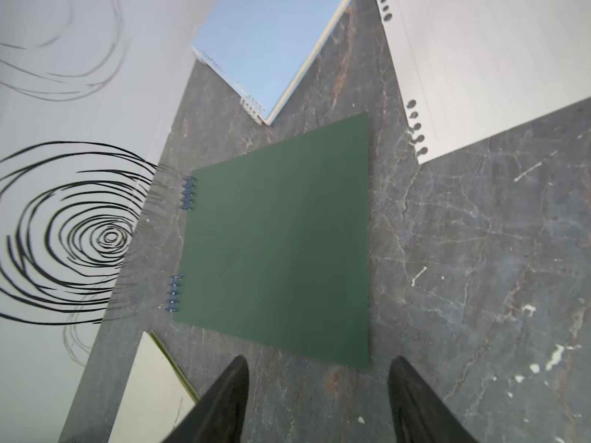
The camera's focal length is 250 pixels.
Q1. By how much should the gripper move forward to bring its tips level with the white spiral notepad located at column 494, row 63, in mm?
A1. About 128 millimetres.

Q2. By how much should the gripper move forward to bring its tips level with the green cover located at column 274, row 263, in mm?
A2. About 137 millimetres.

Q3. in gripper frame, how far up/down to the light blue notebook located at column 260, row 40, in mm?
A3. Move 138 millimetres up.

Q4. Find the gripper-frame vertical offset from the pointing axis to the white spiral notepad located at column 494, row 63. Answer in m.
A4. Move 0.10 metres up.

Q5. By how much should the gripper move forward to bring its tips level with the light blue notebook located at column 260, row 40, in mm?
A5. About 306 millimetres.

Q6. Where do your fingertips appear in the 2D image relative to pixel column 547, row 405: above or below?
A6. The fingertips appear above pixel column 547, row 405 in the 2D image.

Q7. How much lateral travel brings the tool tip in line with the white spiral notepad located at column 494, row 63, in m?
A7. 0.11 metres to the right, more or less.

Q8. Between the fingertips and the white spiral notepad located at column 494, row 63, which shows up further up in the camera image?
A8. In the camera image, the white spiral notepad located at column 494, row 63 appears further up.

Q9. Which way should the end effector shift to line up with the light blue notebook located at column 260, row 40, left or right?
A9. Left, I think.

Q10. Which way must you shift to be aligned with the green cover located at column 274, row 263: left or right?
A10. Easy: left.

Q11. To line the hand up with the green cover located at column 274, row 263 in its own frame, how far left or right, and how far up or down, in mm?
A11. Shift 45 millimetres to the left and 53 millimetres down.

